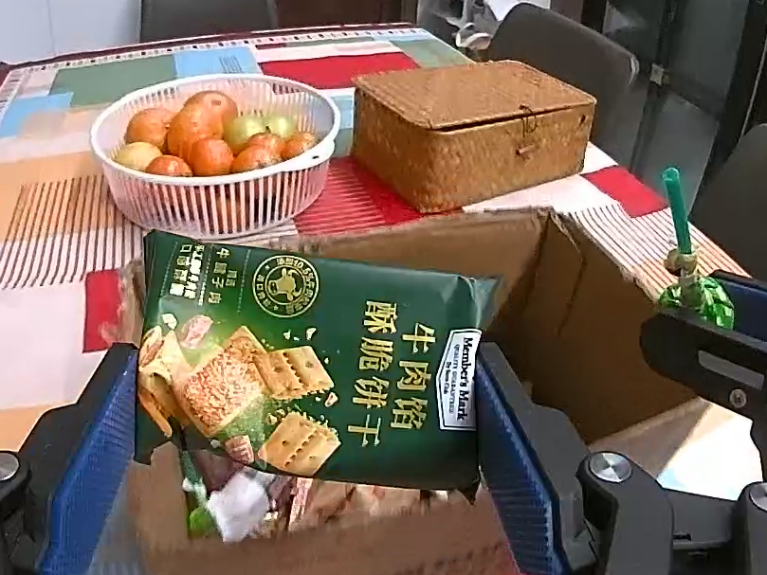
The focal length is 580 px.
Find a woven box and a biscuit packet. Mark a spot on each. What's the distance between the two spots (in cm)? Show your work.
Woven box: pixel (453, 135), depth ~ 53.3 cm
Biscuit packet: pixel (280, 362), depth ~ 11.5 cm
Gap across the image ~ 17.5 cm
Depth gap = 53.3 - 11.5 = 41.8 cm
Total distance = sqrt(gap across the image**2 + depth gap**2) = sqrt(17.5**2 + 41.8**2) = 45.3 cm
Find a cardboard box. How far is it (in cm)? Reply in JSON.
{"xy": [570, 319], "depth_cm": 29.9}
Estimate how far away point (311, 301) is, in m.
0.121
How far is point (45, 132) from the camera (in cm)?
75.6
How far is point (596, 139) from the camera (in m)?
0.741
